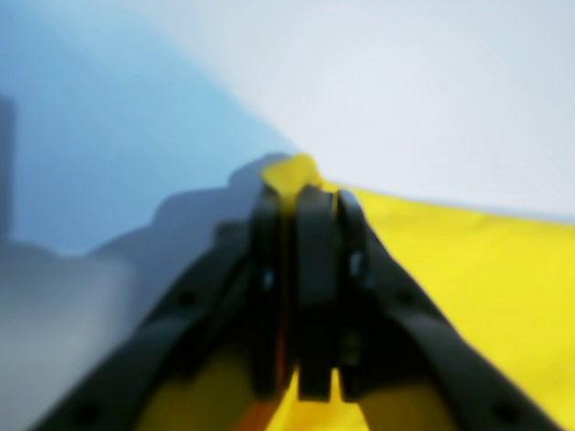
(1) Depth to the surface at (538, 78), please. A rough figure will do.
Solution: 0.14 m
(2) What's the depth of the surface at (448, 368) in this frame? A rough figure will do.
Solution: 0.07 m
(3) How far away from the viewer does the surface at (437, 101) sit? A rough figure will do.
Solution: 0.14 m
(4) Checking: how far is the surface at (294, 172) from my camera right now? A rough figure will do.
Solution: 0.13 m
